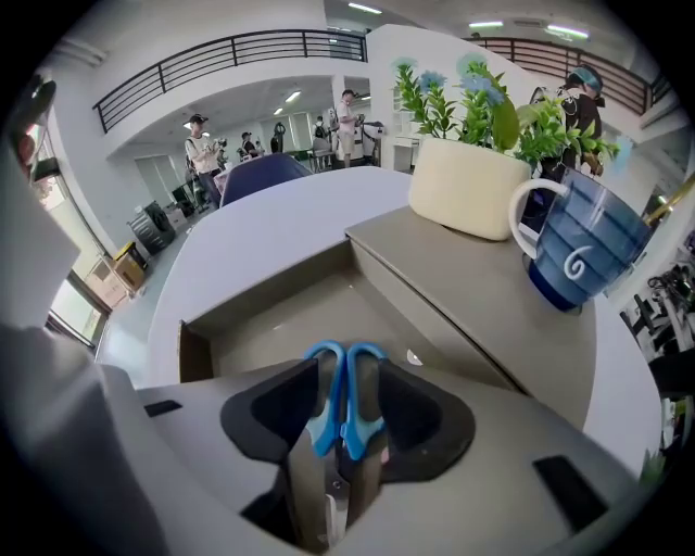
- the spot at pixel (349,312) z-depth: 0.141m
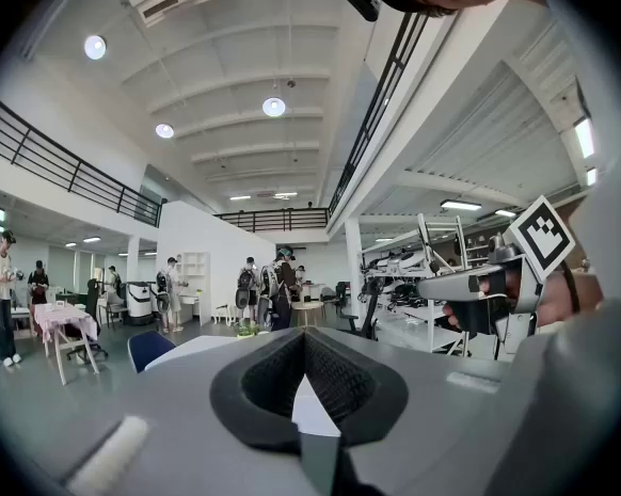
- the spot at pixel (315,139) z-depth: 5.609m
